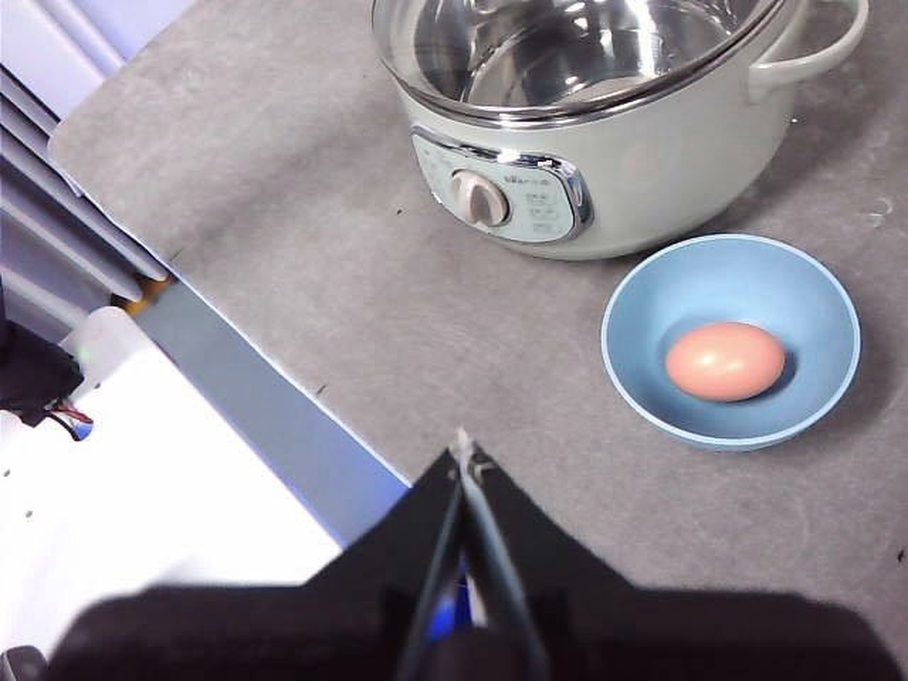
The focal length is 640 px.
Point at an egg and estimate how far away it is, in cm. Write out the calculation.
Position in the image: (724, 361)
Endpoints: (724, 322), (724, 400)
Span in the image = 400 - 322 = 78 px
Actual span ~ 4.2 cm
Depth = focal length * actual span / span in the image = 640 * 4.2 / 78 = 34.5 cm
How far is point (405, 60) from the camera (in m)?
0.39
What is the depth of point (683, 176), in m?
0.35
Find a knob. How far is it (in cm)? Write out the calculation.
Position in the image: (480, 199)
Endpoints: (451, 187), (507, 215)
Span in the image = sqrt((507 - 451)**2 + (215 - 187)**2) = 63 px
Actual span ~ 3.7 cm
Depth = focal length * actual span / span in the image = 640 * 3.7 / 63 = 37.6 cm
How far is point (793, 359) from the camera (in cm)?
34.7
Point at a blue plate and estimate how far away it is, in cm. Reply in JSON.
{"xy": [724, 277], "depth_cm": 36.3}
